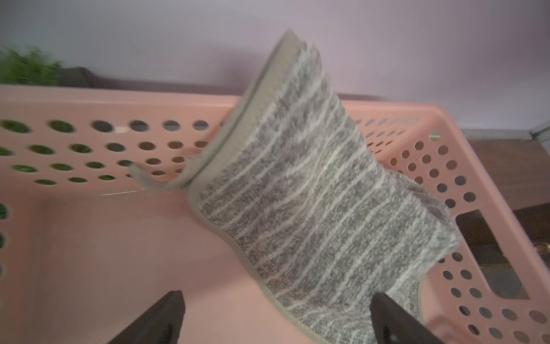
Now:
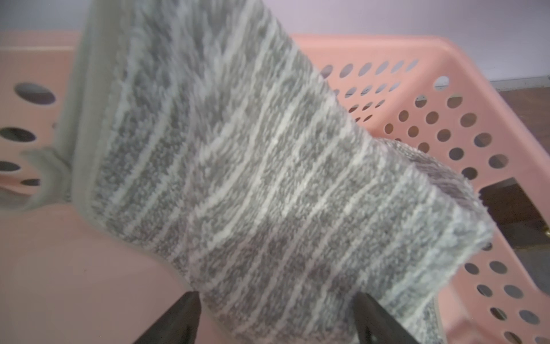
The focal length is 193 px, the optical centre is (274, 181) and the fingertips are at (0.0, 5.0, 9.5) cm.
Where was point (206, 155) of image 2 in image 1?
[292, 172]
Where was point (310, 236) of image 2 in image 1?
[340, 235]
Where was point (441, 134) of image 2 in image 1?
[432, 172]
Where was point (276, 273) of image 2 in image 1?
[314, 257]
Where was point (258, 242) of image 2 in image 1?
[304, 233]
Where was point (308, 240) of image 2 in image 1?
[339, 237]
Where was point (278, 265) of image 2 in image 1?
[316, 252]
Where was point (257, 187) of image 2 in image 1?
[311, 195]
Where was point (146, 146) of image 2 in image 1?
[252, 161]
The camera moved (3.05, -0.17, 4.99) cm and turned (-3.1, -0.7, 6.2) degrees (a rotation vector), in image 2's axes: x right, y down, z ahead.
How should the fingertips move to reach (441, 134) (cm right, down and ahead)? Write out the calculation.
Match in image 1: (432, 172)
Lens distortion: small
Without the rotation = (432, 172) rotated by (3.1, 0.7, -6.2) degrees = (435, 144)
Shift in y = 144 - 134 = 10 px
Pixels from centre = 144 - 181 = -37 px
Depth = (focal length × move down - pixels from centre × move ahead) / shift = (193 × (-0.17) - (-37) × 4.99) / 10 = (-32.81 - (-184.63)) / 10 = 151.82 / 10 = 15.2 cm
Right of the camera ≈ 13.2 cm
Down from the camera ≈ -3.5 cm
From the fingertips = (right, down, depth) - fingertips = (13.2, -3.5, 15.2) - (0.0, 5.0, 9.5) = (13.2, -8.5, 5.7) cm
If I closed now, would that point be between the fingertips? no
